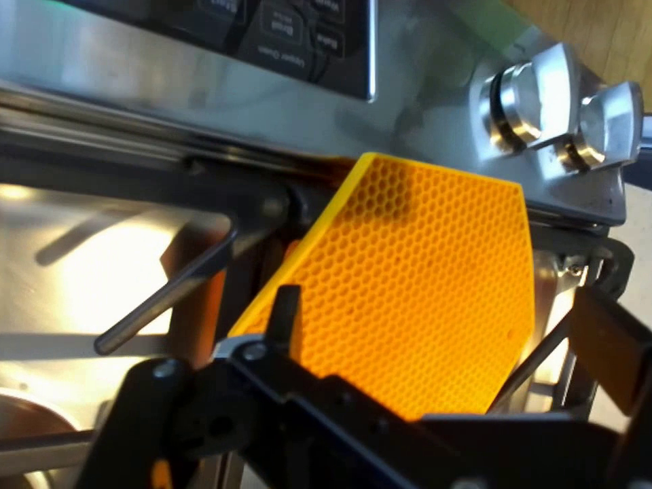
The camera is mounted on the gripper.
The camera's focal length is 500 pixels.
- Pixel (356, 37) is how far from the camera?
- 0.232 m
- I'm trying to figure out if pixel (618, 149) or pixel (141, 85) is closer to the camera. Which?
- pixel (141, 85)
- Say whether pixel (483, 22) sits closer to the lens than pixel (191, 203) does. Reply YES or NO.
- NO
